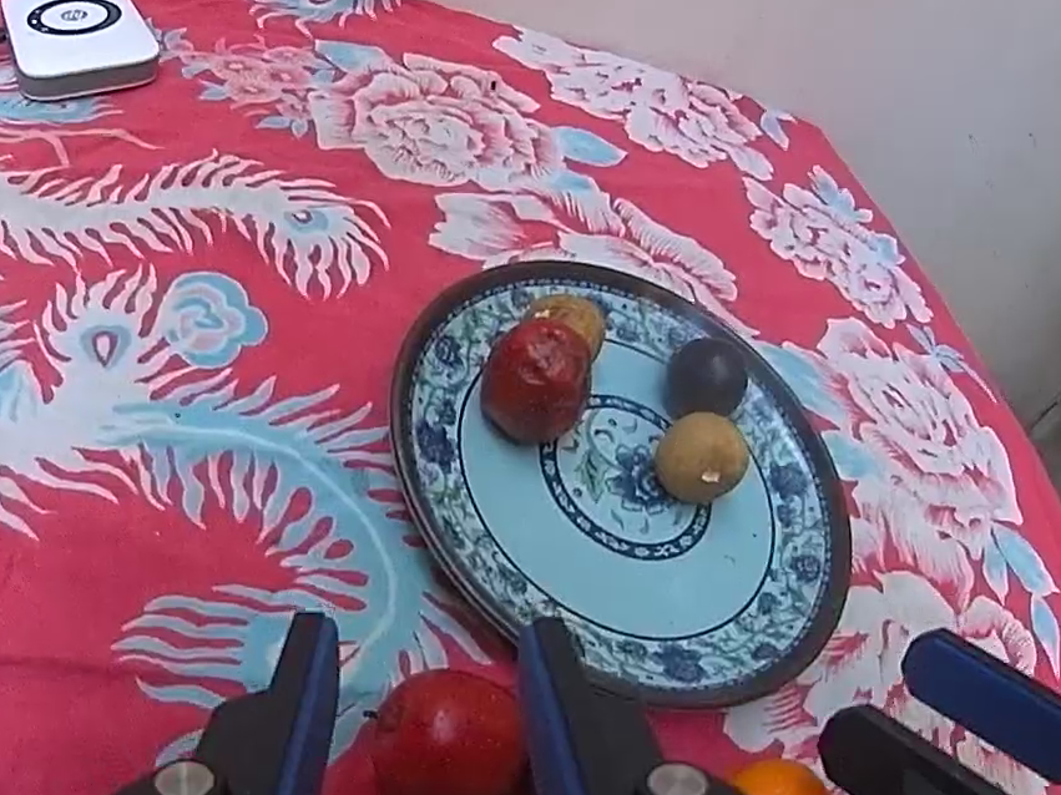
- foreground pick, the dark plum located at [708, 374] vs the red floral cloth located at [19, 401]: red floral cloth
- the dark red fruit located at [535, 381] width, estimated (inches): 1.1
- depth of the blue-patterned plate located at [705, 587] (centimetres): 19.9
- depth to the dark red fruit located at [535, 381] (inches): 7.6
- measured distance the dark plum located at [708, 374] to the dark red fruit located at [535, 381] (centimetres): 6.5
